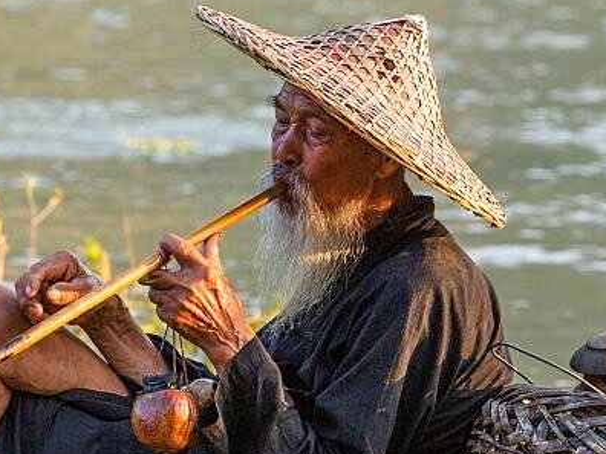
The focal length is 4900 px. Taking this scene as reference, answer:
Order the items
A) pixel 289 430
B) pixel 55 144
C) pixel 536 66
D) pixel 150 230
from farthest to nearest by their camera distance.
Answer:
pixel 536 66 > pixel 55 144 > pixel 150 230 > pixel 289 430

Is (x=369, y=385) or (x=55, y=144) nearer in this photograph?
(x=369, y=385)

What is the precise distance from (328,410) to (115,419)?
2.65 feet

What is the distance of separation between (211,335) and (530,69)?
61.7ft

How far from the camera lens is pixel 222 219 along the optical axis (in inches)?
357

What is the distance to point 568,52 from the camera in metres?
28.4

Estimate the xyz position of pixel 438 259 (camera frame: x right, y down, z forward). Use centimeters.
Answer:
(25, 6, 900)

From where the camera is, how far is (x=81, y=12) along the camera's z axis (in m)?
30.6

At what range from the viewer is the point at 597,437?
8550 millimetres

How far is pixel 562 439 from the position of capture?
8572mm

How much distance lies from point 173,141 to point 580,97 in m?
3.37

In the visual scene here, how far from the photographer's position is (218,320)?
8599mm

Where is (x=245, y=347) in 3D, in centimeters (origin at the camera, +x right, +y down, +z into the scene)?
(-10, 21, 858)

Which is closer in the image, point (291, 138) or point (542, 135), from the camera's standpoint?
point (291, 138)

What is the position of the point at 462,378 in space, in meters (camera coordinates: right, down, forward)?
(0.29, 0.28, 9.02)

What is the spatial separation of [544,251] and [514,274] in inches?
33.5

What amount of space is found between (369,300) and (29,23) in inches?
827

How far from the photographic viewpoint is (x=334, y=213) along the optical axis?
924 cm

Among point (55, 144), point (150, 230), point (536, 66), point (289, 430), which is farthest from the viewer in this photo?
point (536, 66)

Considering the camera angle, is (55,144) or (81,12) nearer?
(55,144)

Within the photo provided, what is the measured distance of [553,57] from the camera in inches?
1107

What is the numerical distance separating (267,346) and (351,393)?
88 centimetres

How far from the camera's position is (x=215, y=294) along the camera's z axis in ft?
28.2
